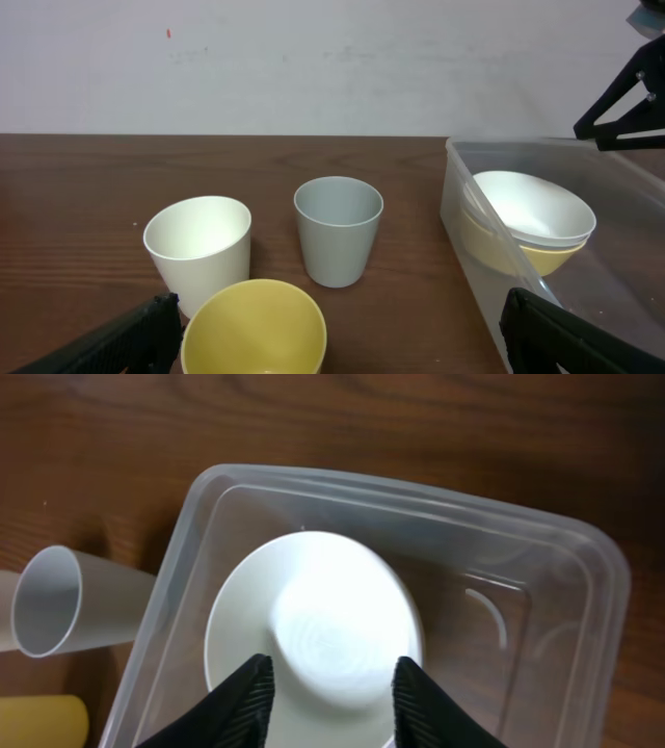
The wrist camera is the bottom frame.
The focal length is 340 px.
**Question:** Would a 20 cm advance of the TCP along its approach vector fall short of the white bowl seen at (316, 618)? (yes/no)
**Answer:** No.

